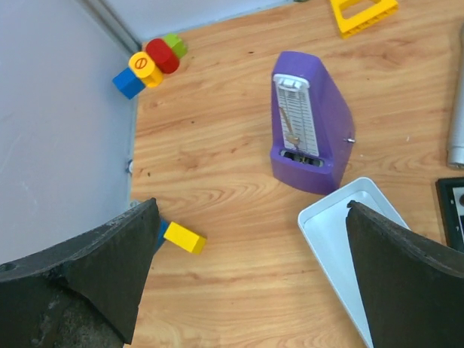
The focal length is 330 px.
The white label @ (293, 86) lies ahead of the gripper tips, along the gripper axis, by 15.7 centimetres.
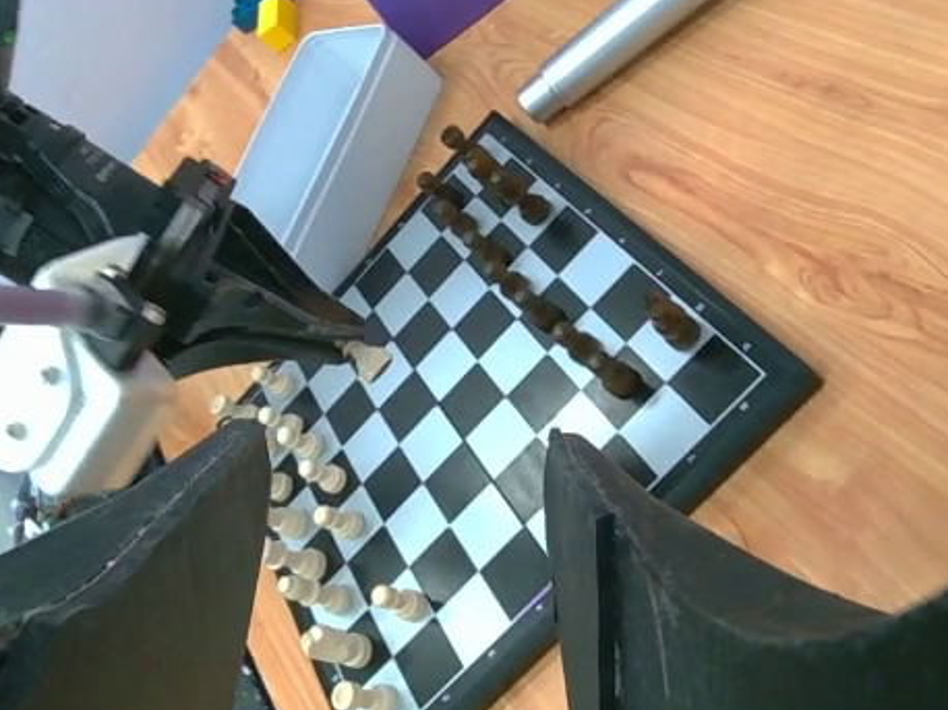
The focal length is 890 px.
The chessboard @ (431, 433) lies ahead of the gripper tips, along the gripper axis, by 18.9 centimetres.
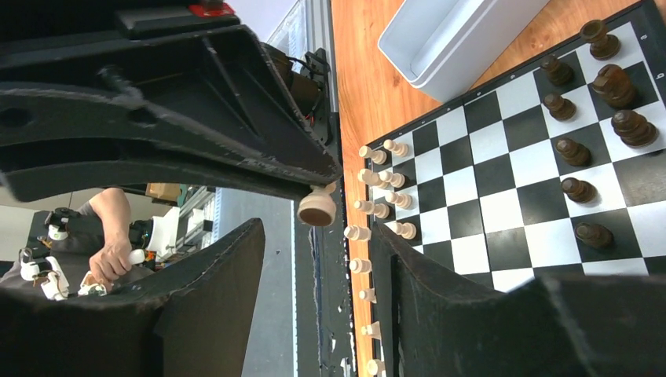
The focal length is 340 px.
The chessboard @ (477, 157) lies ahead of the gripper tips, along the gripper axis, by 13.3 centimetres.
